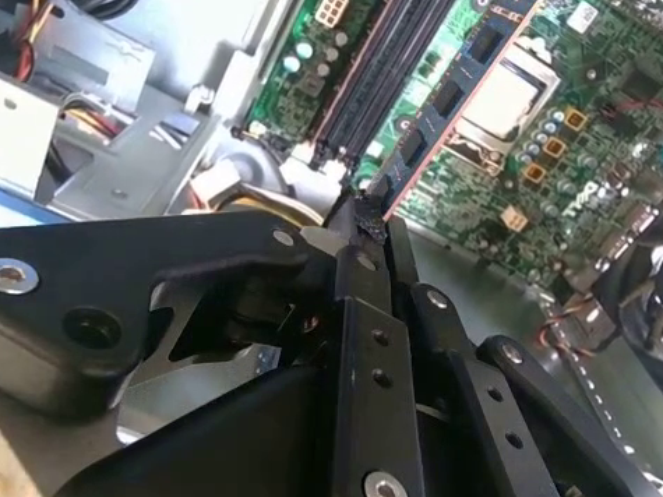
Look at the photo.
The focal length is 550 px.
pixel <208, 242> depth value: 10.0 cm.
pixel <588, 0> distance from lens: 28.5 cm.
pixel <219, 168> camera range: 30.8 cm.
farther from lens, pixel <402, 17> or pixel <348, 291>: Pixel <402, 17>.
depth at pixel <436, 355>: 10.2 cm.
pixel <532, 171> z distance from camera: 32.5 cm.
pixel <208, 242> ↔ pixel <402, 17> distance: 22.7 cm.
